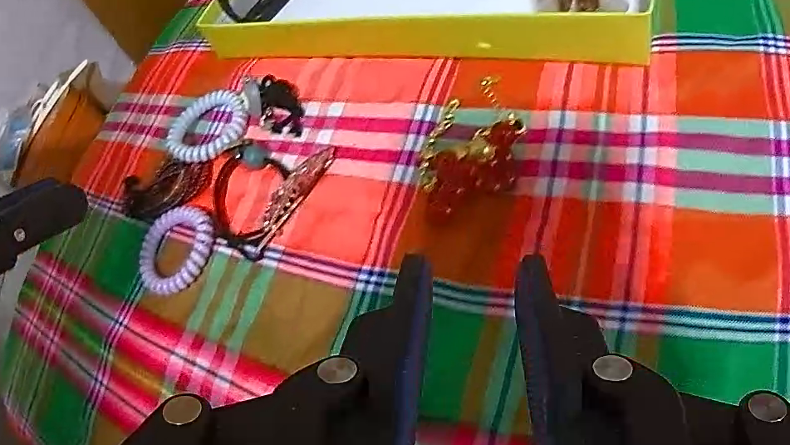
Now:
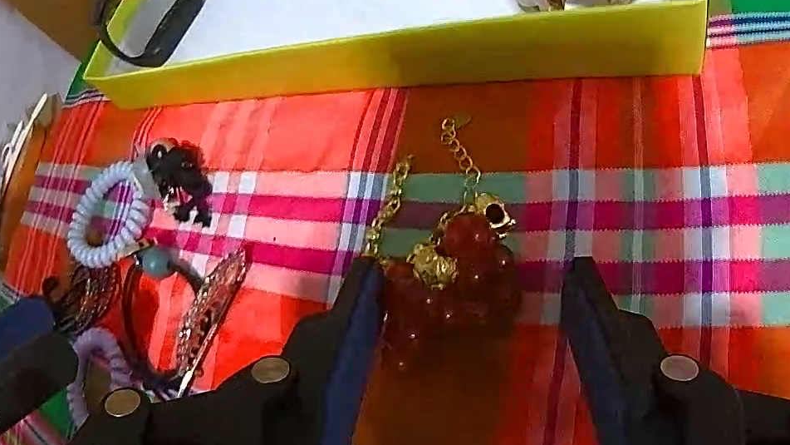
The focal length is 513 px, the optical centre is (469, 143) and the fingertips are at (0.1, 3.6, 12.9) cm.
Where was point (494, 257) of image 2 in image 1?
[509, 155]
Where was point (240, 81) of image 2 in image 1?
[334, 39]
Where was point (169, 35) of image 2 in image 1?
[270, 7]
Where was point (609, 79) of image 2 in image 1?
[591, 63]
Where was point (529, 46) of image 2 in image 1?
[542, 33]
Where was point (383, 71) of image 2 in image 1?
[444, 42]
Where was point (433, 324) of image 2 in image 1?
[470, 184]
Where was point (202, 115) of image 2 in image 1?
[297, 64]
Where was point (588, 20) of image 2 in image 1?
[575, 19]
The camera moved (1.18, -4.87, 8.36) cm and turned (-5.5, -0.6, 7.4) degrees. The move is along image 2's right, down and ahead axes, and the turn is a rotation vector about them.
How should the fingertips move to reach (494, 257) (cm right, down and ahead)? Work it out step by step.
In image 1: (509, 155)
Lens distortion: small
With the camera's turn undone = (509, 155) rotated by (5.5, 0.6, -7.4) degrees = (513, 100)
Disparity in y = 100 − 257 = -157 px
Pixels from centre = 100 − 143 = -43 px
Depth = (focal length × move down − pixels from centre × move ahead) / disparity = (513 × (-4.87) − (-43) × 8.36) / (-157) = (-2498.31 − (-359.48)) / (-157) = -2138.83 / (-157) = 13.6 cm
Right of the camera = (x − centre x) × depth / focal length = (494 − 469) × 13.6 / 513 = 0.7 cm
Down from the camera = (y − centre y) × depth / focal length = (257 − 143) × 13.6 / 513 = 3.0 cm
From the fingertips = (right, down, depth) − fingertips = (0.7, 3.0, 13.6) − (0.1, 3.6, 12.9) = (0.6, -0.6, 0.7) cm
Would the fingertips close on that exact spot? maybe
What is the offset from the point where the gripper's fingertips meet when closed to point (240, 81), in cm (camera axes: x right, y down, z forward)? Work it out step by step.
In image 1: (334, 39)
Lens distortion: too large to triangulate
Estimated depth ≈ 18.2 cm
Right of the camera ≈ -8.8 cm
Down from the camera ≈ -2.4 cm
From the fingertips = (right, down, depth) − fingertips = (-8.8, -2.4, 18.2) − (0.1, 3.6, 12.9) = (-8.9, -6.0, 5.3) cm
Would the fingertips close on that exact spot? no
